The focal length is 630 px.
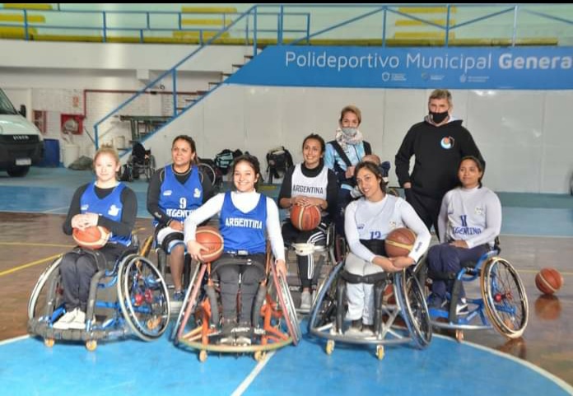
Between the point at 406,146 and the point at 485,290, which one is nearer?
the point at 485,290

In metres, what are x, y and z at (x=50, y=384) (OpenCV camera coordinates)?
(-1.22, 0.96, 3.24)

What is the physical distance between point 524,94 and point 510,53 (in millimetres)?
1206

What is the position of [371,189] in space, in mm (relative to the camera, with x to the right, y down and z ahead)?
(542, -52, 4000)

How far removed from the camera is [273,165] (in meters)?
13.4

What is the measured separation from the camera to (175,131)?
14.0 metres

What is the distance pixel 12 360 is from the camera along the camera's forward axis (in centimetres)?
358

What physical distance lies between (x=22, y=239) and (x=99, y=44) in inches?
371

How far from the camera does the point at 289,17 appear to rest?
15.4 metres

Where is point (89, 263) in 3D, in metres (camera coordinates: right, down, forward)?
(-1.19, 0.40, 3.80)

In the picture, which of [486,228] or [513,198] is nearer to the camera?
[486,228]

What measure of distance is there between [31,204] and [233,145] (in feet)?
16.4

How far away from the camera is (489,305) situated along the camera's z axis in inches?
154

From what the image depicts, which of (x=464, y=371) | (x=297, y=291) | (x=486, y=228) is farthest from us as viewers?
(x=297, y=291)

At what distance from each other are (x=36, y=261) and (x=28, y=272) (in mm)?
485

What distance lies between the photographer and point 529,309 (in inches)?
191

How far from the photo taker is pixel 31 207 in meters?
9.88

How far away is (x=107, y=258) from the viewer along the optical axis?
396cm

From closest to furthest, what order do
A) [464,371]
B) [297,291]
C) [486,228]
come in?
1. [464,371]
2. [486,228]
3. [297,291]

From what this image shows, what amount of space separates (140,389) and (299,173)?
85.8 inches

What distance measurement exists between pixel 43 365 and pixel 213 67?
39.9ft

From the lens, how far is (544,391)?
10.7ft

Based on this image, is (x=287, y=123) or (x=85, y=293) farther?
(x=287, y=123)
